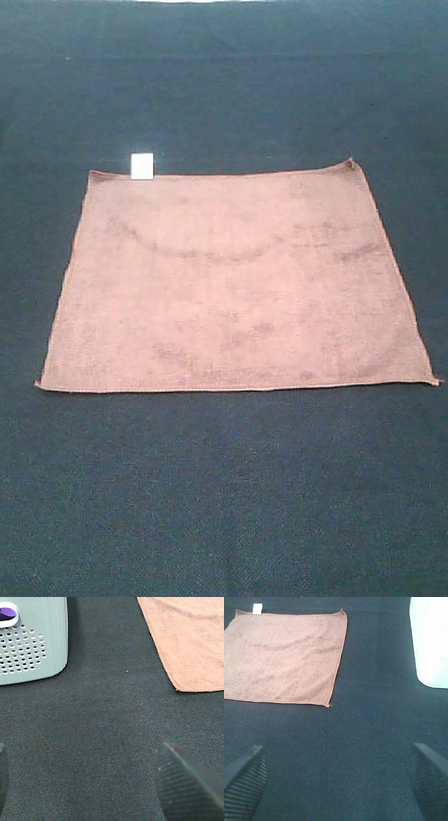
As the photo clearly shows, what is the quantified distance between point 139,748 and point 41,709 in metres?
0.154

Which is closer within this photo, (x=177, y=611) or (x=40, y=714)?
(x=40, y=714)

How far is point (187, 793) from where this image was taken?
0.322 ft

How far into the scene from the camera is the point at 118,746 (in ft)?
1.321

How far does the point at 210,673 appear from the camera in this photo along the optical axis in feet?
1.622

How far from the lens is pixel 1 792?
0.363ft

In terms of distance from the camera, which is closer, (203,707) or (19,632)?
(19,632)

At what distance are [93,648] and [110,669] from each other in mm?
59

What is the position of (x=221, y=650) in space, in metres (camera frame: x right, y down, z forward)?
(0.189, -0.103, 0.528)

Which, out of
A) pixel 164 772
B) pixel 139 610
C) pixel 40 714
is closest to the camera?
pixel 164 772

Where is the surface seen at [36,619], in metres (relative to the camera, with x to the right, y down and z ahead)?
(-0.097, -0.116, 0.364)

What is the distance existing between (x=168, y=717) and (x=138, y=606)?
0.272 m

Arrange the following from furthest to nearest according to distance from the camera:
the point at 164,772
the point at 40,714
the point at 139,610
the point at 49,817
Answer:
the point at 139,610 → the point at 40,714 → the point at 49,817 → the point at 164,772

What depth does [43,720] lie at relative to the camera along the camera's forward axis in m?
0.419

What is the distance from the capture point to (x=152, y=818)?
352 millimetres

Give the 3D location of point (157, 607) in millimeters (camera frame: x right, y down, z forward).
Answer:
(91, -205, 593)

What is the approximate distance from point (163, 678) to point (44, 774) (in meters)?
0.240

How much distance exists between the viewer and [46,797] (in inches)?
13.98

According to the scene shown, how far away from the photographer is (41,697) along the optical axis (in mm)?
443

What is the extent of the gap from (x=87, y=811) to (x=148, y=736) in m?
0.131

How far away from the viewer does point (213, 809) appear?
0.267 feet

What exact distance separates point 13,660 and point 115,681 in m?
0.163

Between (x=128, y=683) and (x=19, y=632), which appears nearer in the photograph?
(x=19, y=632)
